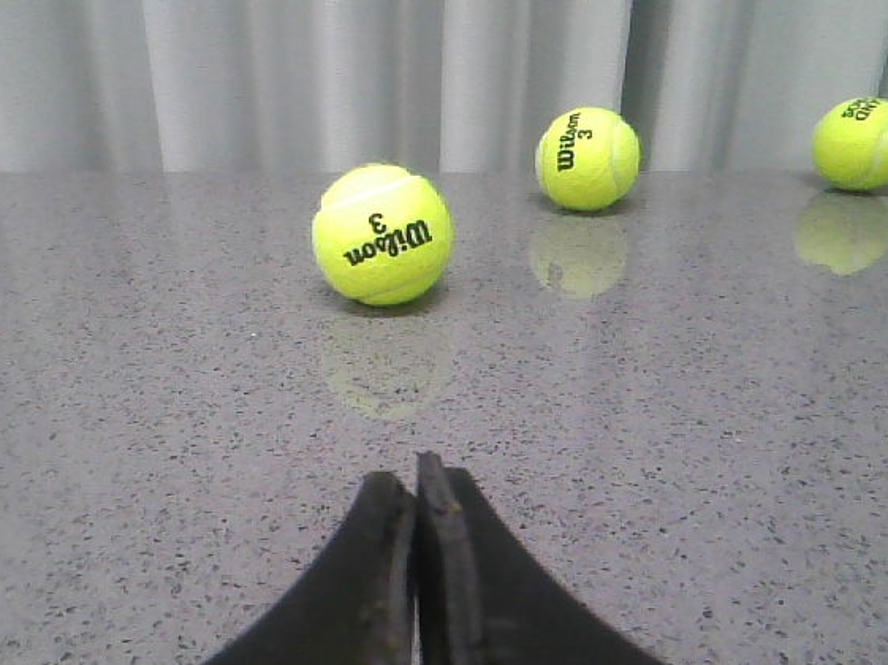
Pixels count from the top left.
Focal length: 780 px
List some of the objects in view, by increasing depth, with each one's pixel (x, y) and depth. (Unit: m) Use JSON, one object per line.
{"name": "yellow tennis ball", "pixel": [382, 235], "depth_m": 0.351}
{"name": "yellow tennis ball", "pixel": [588, 159], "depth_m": 0.502}

